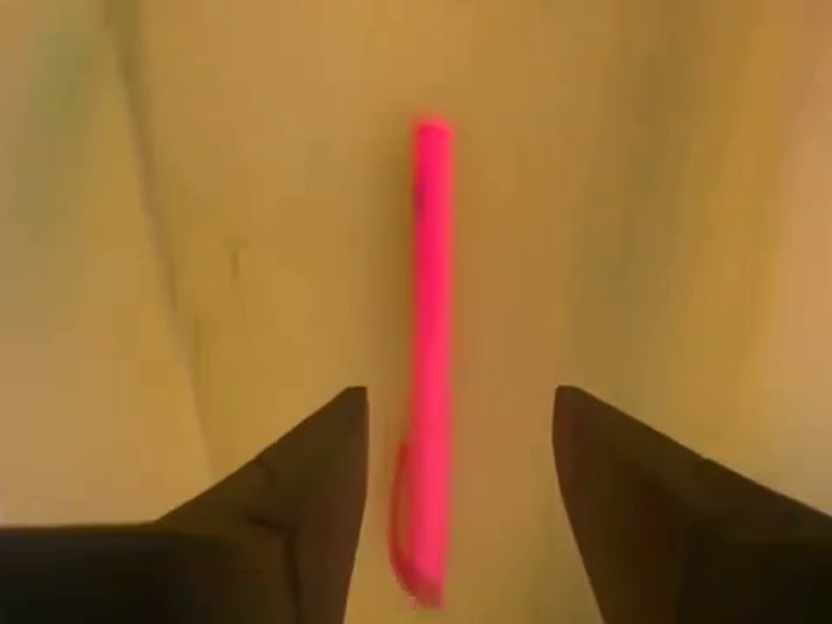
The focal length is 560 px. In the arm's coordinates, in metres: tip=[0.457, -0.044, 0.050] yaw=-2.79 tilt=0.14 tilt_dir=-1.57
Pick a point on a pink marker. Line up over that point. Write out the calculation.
Pink marker: pixel (430, 330)
Where the gripper would land: (442, 344)
Error right in the image ≈ -0.003 m
Error up in the image ≈ 0.003 m
Image right, in the arm's axes = (cos(yaw), sin(yaw)) = (cos(-2.79), sin(-2.79)) = (-0.939, -0.344)
Image up, in the arm's axes = (-sin(yaw), cos(yaw)) = (0.344, -0.939)
Move = error right × image right + error up × image up = -0.003 × (-0.939, -0.344) + 0.003 × (0.344, -0.939) = (0.004, -0.002) m
Target = tip + move = (0.457, -0.044) + (0.004, -0.002) = (0.461, -0.046) m
Distance to move = √(0.004² + (-0.002)²) = 0.004 m
Lined up already (within 0.02 m)? 0.004 < 0.02, so yes
